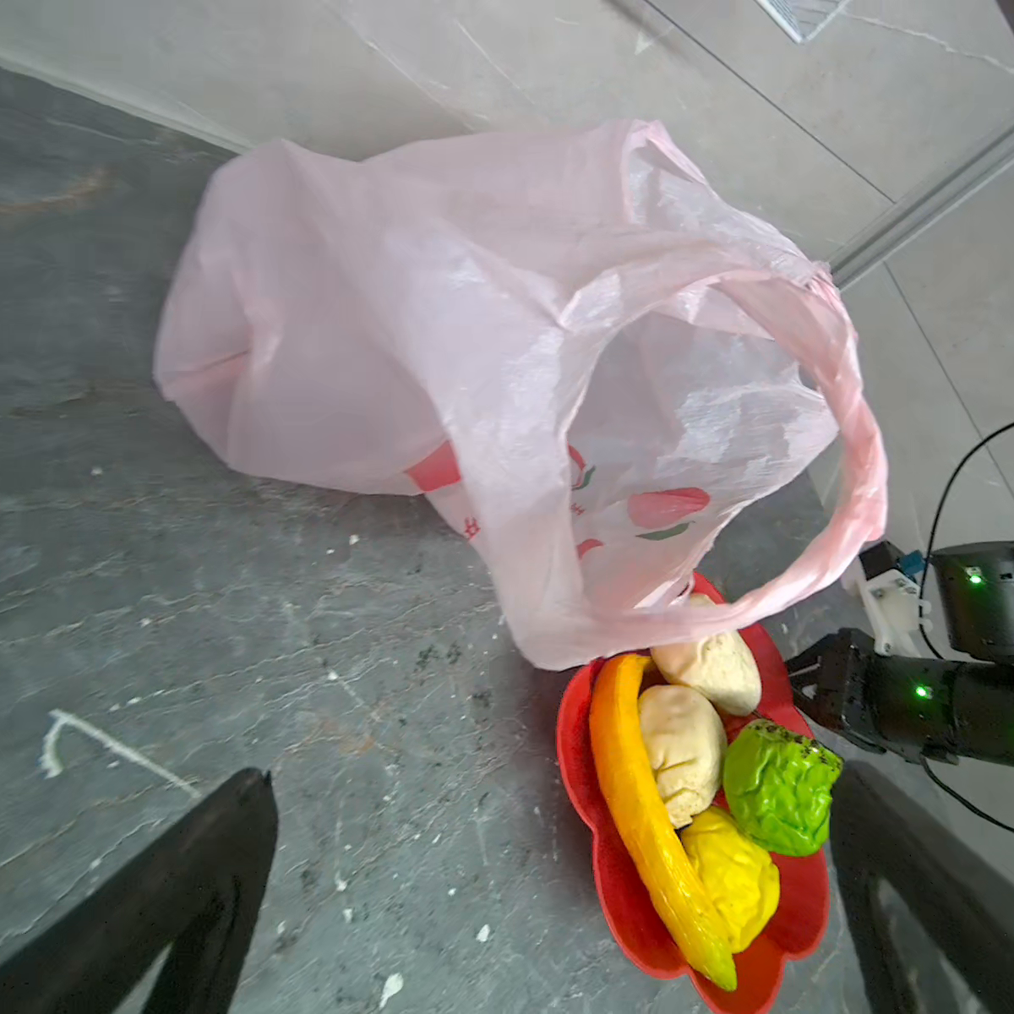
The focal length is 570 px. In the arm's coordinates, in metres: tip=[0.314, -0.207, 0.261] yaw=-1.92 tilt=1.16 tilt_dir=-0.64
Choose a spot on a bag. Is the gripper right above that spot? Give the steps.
Bag: at (501, 325)
Spot straight below the gripper: (251, 872)
Error right in the image: about 0.001 m
Error up in the image: about 0.142 m
Image right, in the arm's axes = (cos(yaw), sin(yaw)) = (cos(-1.92), sin(-1.92)) = (-0.342, -0.940)
Image up, in the arm's axes = (-sin(yaw), cos(yaw)) = (0.940, -0.342)
Move = error right * image right + error up * image up = 0.001 * (-0.342, -0.940) + 0.142 * (0.940, -0.342) = (0.133, -0.050) m
Target = tip + move = (0.314, -0.207) + (0.133, -0.050) = (0.447, -0.257) m
Distance to move = sqrt(0.133^2 + (-0.050)^2) = 0.142 m
Lined up (within 0.02 m)? 0.142 >= 0.02, so no
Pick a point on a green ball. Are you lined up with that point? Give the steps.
Green ball: at (783, 772)
Spot straight below the gripper: (251, 872)
Error right in the image: about 0.285 m
Error up in the image: about 0.050 m
Image right, in the arm's axes = (cos(yaw), sin(yaw)) = (cos(-1.92), sin(-1.92)) = (-0.342, -0.940)
Image up, in the arm's axes = (-sin(yaw), cos(yaw)) = (0.940, -0.342)
Move = error right * image right + error up * image up = 0.285 * (-0.342, -0.940) + 0.050 * (0.940, -0.342) = (-0.050, -0.285) m
Target = tip + move = (0.314, -0.207) + (-0.050, -0.285) = (0.264, -0.492) m
Distance to move = sqrt((-0.050)^2 + (-0.285)^2) = 0.289 m
Lined up (within 0.02 m)? 0.289 >= 0.02, so no
